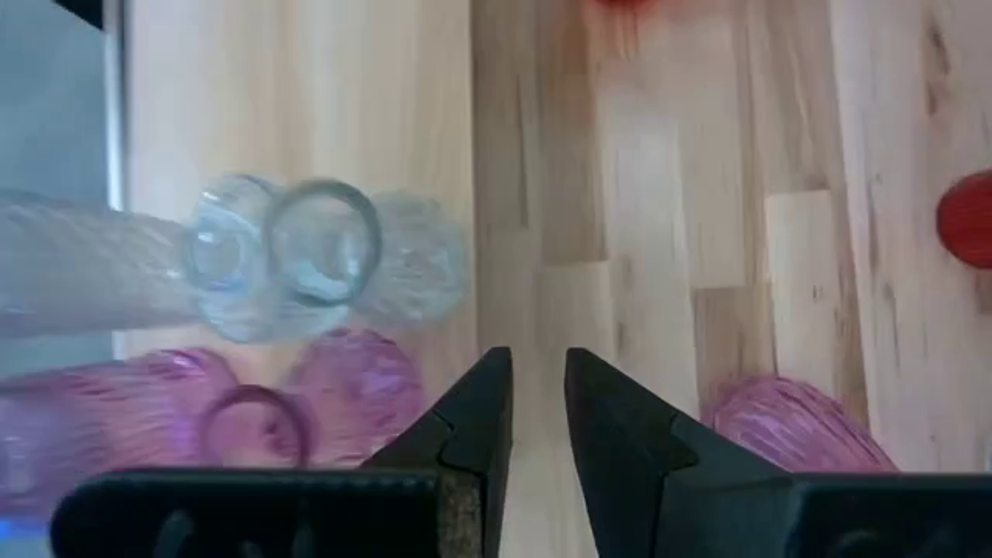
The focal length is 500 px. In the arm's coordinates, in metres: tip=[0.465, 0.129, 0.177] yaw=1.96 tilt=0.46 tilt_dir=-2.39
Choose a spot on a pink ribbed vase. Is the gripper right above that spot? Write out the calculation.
Pink ribbed vase: at (772, 413)
Going straight down, the gripper lands at: (573, 340)
Offset right in the picture ≈ 0.106 m
Offset up in the picture ≈ -0.038 m
Picture right, in the arm's axes = (cos(yaw), sin(yaw)) = (cos(1.96), sin(1.96)) = (-0.379, 0.925)
Picture up, in the arm's axes = (-sin(yaw), cos(yaw)) = (-0.925, -0.379)
Move = offset right · picture right + offset up · picture up = 0.106 · (-0.379, 0.925) + (-0.038) · (-0.925, -0.379) = (-0.005, 0.112) m
Target = tip + move = (0.465, 0.129) + (-0.005, 0.112) = (0.460, 0.241) m
Distance to move = √((-0.005)² + 0.112²) = 0.112 m
Lined up (within 0.02 m)? 0.112 ≥ 0.02, so no
